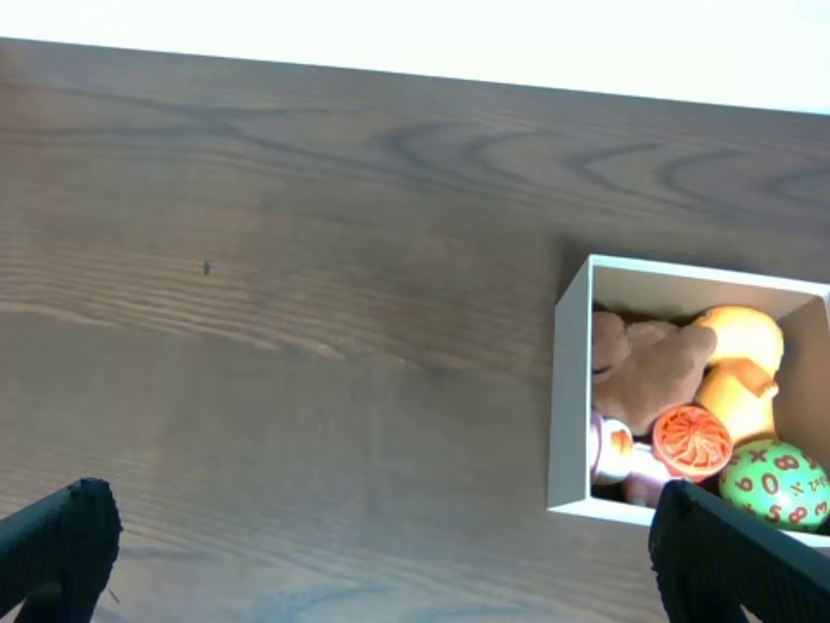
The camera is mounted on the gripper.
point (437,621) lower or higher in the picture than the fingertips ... lower
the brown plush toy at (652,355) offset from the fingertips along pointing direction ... 0.295 meters
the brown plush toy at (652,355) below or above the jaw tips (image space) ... above
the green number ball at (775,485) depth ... 0.372 meters
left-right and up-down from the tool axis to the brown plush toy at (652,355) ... right by 0.211 meters, then down by 0.144 meters
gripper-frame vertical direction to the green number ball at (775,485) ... down
